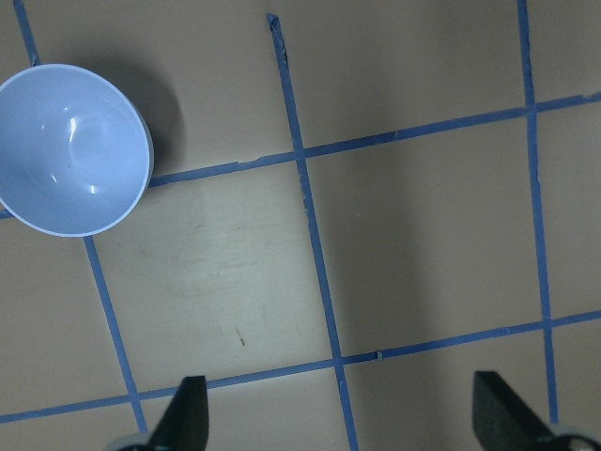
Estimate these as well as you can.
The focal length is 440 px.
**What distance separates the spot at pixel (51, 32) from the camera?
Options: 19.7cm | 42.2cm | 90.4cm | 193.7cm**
42.2cm

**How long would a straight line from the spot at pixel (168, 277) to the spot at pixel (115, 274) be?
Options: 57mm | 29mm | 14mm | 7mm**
57mm

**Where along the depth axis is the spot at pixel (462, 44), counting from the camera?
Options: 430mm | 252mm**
430mm

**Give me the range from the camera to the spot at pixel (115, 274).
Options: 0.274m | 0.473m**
0.473m

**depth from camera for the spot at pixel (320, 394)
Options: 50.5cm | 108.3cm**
50.5cm

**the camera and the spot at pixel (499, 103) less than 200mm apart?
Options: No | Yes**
No

